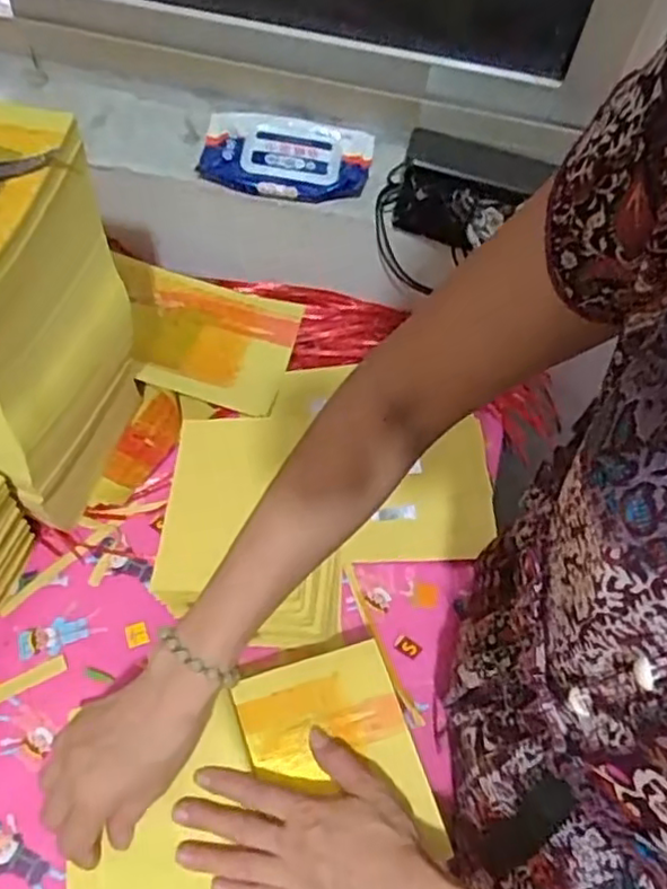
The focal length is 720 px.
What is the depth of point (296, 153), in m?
0.726
